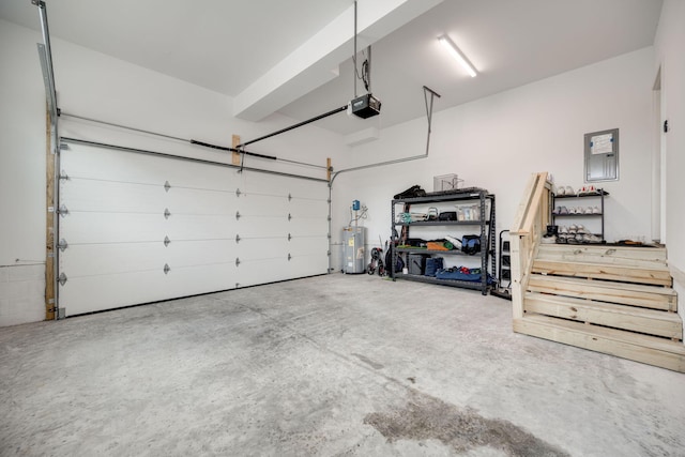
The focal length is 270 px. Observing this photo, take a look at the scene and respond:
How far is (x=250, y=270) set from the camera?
5730 mm

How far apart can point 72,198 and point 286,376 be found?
13.3 feet

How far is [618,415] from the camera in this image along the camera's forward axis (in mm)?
1704

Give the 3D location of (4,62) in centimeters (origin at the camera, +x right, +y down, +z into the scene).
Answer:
(-427, -210, 347)

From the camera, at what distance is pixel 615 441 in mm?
1499

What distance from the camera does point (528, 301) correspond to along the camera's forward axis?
3.15 m

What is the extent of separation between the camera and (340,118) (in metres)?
6.73

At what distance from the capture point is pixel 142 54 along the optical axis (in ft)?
13.6

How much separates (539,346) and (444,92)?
4725 mm

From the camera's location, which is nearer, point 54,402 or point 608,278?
point 54,402

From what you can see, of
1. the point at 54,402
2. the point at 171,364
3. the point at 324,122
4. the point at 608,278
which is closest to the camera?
the point at 54,402

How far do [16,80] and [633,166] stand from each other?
8.66m

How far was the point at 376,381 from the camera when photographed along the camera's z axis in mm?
2107

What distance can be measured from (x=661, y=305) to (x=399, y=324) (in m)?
2.53

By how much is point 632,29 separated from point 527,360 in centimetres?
464

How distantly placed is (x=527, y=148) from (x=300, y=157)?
4.79 metres

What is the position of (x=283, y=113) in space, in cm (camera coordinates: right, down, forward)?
(-136, -261, 626)

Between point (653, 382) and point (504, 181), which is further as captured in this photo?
point (504, 181)

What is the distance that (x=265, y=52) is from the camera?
162 inches

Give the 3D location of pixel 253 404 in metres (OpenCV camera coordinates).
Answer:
(-0.61, 1.19, 1.86)

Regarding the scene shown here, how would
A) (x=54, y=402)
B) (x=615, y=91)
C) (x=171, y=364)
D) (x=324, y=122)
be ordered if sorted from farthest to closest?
(x=324, y=122)
(x=615, y=91)
(x=171, y=364)
(x=54, y=402)

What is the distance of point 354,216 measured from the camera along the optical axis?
7961 mm

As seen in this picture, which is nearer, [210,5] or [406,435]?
[406,435]
